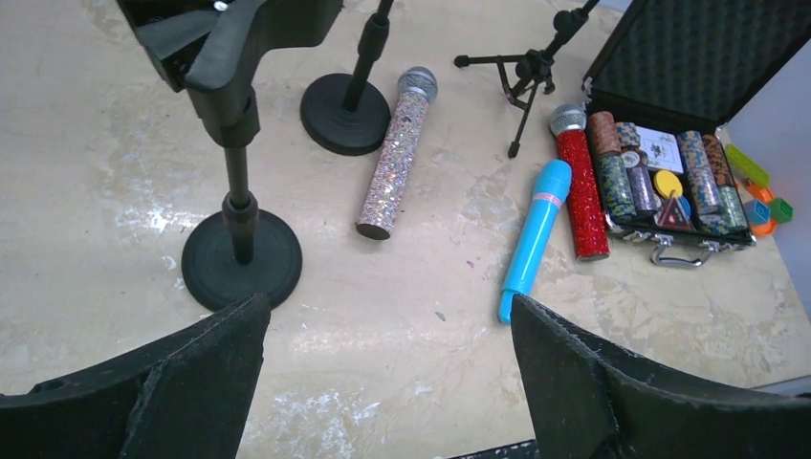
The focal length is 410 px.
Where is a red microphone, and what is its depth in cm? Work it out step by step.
Pixel: (567, 121)
Opposite edges: (565, 104), (593, 260)
Size in the image = sqrt((593 - 565)**2 + (260 - 104)**2) = 158 px
True size ~ 22.6 cm
Depth = focal length * true size / size in the image = 410 * 22.6 / 158 = 58.6 cm
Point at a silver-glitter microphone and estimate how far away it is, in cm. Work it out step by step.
Pixel: (418, 88)
Opposite edges: (381, 148), (412, 157)
Size in the image = sqrt((412 - 381)**2 + (157 - 148)**2) = 32 px
True size ~ 3.7 cm
Depth = focal length * true size / size in the image = 410 * 3.7 / 32 = 47.4 cm
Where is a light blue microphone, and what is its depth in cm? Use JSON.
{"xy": [550, 190], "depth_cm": 52.2}
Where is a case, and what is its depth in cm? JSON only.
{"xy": [693, 53], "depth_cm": 60.2}
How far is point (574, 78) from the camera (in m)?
0.68
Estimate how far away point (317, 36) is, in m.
0.17
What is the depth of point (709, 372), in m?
0.56
